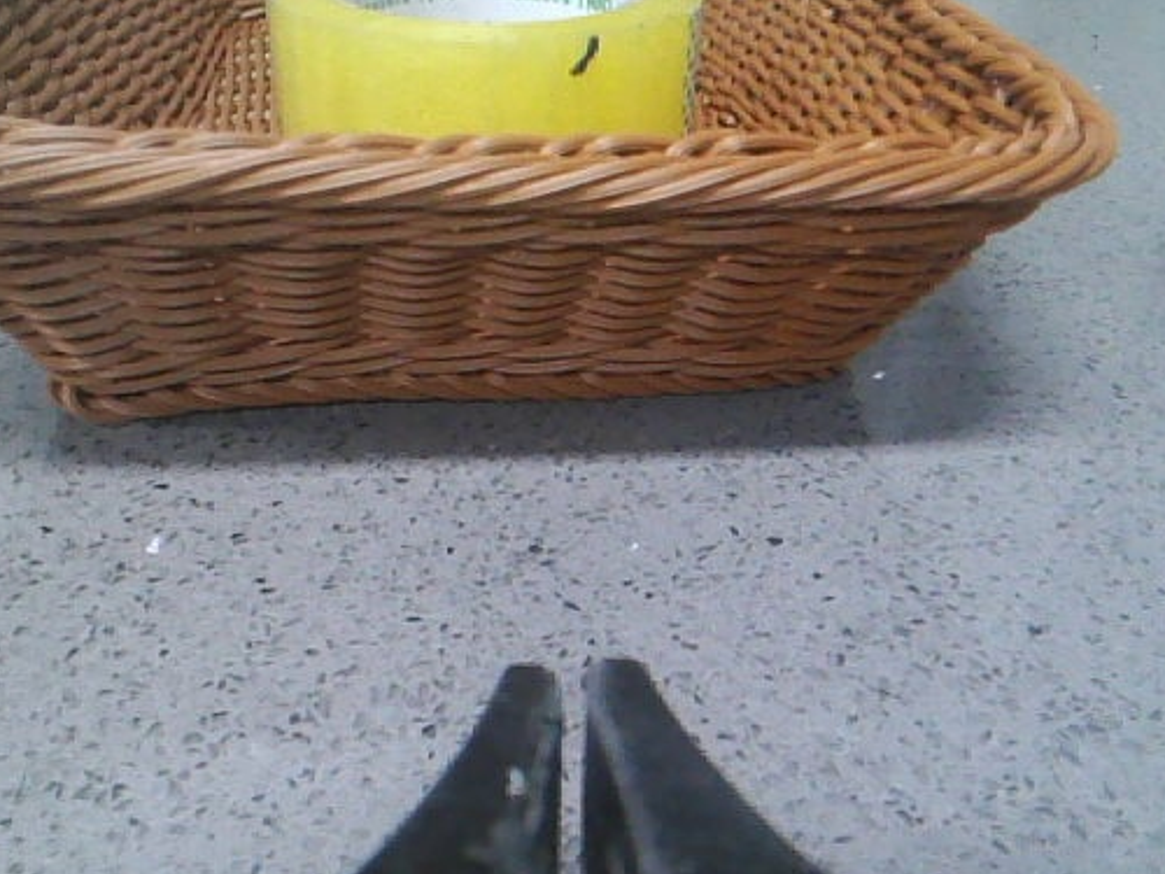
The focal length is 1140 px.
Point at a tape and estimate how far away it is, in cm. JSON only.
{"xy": [411, 47], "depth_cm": 25.9}
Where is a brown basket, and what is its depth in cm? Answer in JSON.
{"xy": [504, 276], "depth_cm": 21.0}
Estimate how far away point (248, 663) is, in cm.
18.3
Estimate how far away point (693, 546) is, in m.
0.21
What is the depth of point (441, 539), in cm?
21.0
